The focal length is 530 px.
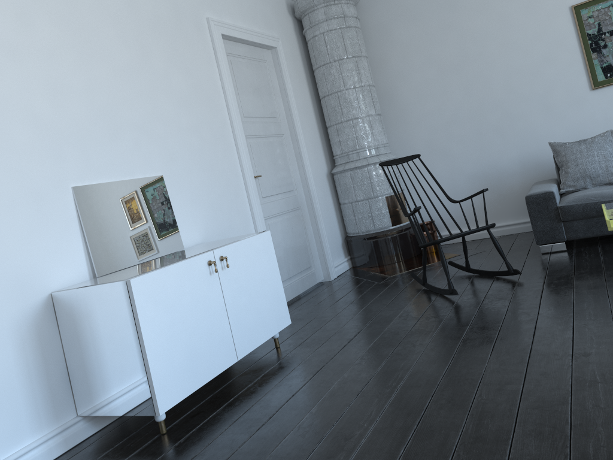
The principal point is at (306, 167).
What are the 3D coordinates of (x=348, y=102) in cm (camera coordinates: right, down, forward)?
(43, -67, 540)

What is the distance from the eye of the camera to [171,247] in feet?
10.9

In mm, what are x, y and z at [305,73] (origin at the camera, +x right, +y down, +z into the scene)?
(-16, -1012, 5696)

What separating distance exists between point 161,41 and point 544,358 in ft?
10.0

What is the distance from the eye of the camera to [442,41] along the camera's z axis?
553cm

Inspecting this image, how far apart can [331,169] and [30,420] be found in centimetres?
387

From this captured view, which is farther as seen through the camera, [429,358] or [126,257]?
[126,257]

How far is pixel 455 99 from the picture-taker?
551 centimetres

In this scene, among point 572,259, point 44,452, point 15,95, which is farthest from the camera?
point 572,259

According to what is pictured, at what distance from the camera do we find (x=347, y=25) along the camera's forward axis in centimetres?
545

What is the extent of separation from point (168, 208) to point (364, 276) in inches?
88.7

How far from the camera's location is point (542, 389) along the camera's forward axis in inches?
79.1

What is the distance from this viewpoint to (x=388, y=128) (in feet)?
19.2

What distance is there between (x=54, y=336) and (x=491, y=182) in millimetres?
4278

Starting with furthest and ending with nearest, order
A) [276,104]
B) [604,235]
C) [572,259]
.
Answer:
[276,104]
[604,235]
[572,259]

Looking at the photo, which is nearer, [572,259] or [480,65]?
[572,259]

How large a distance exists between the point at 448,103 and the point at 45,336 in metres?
4.34

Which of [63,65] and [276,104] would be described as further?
[276,104]

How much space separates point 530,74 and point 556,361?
11.8ft

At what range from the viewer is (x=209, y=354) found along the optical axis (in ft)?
8.77

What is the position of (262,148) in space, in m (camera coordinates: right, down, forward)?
(-0.39, -0.16, 4.71)

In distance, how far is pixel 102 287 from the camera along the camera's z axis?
2423 millimetres

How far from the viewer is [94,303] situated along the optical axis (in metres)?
2.46
